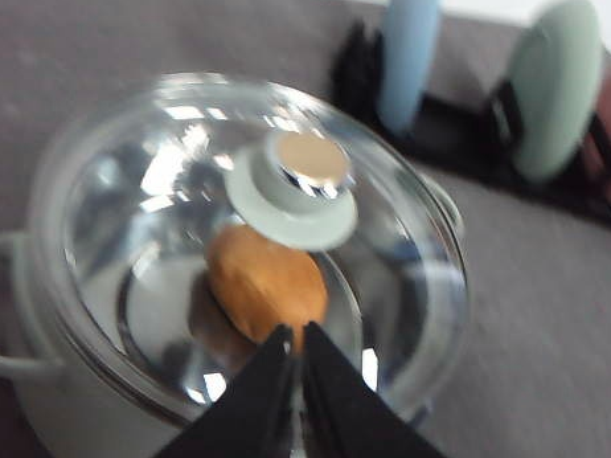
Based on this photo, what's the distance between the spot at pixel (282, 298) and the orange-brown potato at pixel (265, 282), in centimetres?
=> Around 1.4 centimetres, point to point.
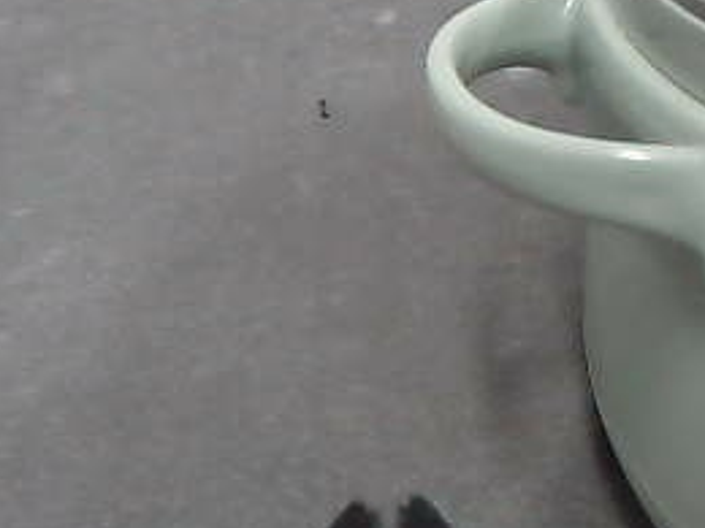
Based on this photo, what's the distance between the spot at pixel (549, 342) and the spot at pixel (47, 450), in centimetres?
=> Around 13.9 centimetres, point to point.
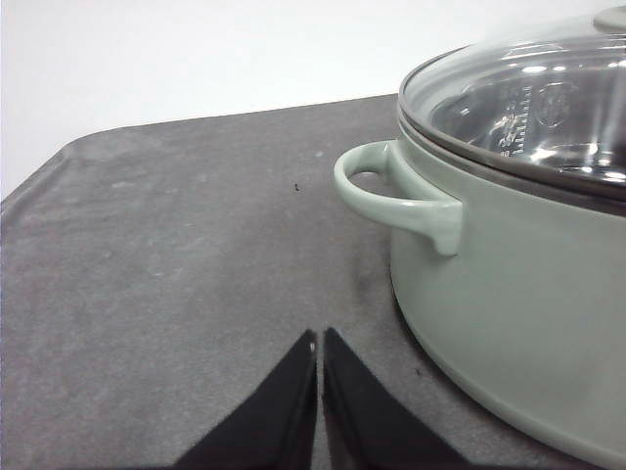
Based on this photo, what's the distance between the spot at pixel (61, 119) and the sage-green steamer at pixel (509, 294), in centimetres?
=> Around 77.4 centimetres, point to point.
